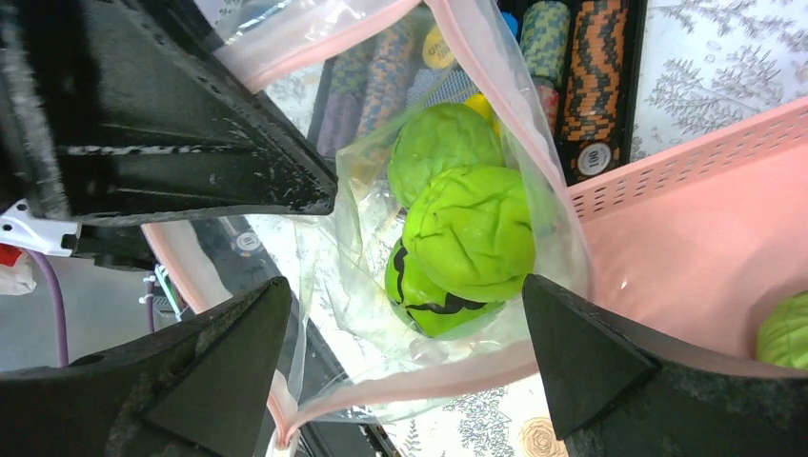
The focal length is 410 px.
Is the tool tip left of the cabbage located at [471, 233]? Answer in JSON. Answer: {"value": true}
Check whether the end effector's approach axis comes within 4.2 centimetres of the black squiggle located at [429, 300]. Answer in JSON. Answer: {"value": false}
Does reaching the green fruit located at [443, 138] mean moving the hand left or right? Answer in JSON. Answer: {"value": "right"}
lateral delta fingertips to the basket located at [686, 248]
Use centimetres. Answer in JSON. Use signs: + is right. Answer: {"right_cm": 21.2}
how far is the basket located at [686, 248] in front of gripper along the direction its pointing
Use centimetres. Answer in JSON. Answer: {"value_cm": 10.8}
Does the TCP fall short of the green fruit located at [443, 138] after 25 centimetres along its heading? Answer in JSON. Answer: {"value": false}
